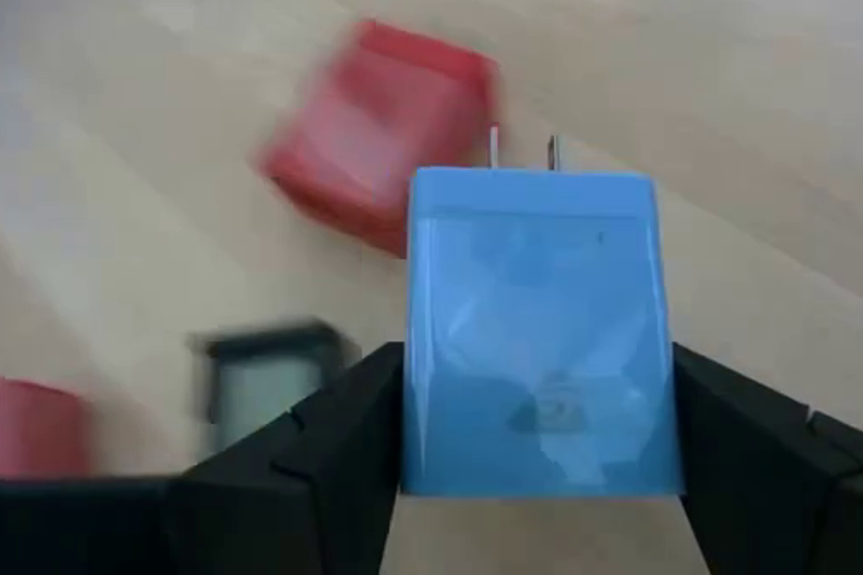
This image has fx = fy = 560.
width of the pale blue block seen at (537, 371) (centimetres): 4
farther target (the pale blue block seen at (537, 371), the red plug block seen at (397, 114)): red plug block
